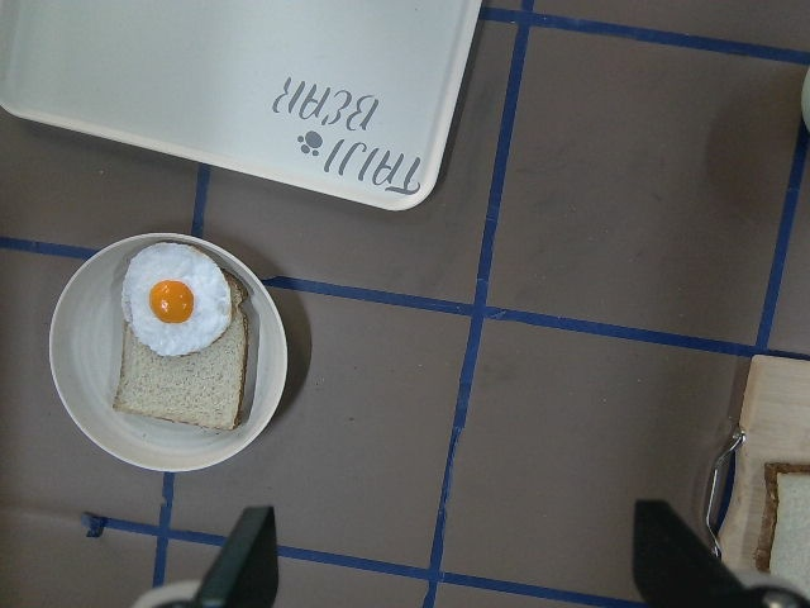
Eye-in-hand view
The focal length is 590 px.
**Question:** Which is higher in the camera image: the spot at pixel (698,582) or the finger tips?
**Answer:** the finger tips

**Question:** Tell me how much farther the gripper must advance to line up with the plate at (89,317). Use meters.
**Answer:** approx. 0.342 meters

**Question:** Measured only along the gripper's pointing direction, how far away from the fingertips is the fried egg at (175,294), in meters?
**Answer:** approx. 0.318 meters

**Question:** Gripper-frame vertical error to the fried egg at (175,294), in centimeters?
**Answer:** up by 3.7 centimeters

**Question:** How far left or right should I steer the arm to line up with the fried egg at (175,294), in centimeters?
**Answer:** left by 20.1 centimeters

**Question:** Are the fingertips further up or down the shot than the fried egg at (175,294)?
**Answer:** down

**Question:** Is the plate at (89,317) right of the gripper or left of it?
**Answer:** left

